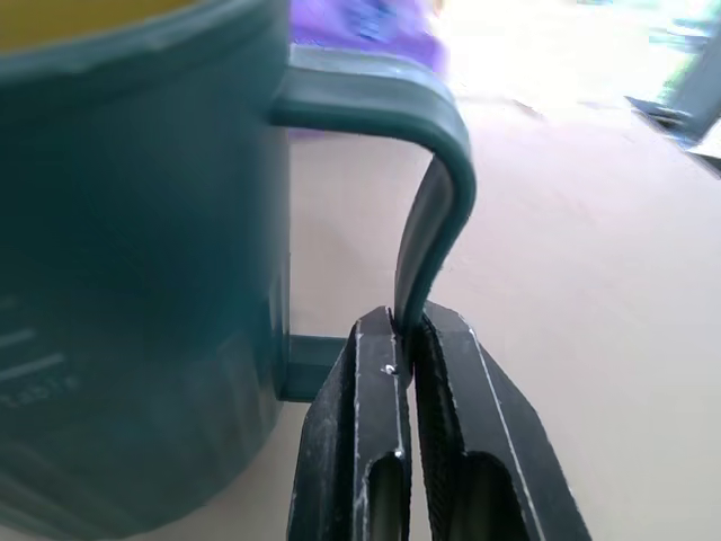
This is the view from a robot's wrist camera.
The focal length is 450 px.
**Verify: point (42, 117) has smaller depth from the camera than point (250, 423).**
Yep

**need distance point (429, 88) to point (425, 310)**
~1.5 inches

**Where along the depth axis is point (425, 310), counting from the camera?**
~3.2 inches

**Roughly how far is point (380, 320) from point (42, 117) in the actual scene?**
~2.2 inches

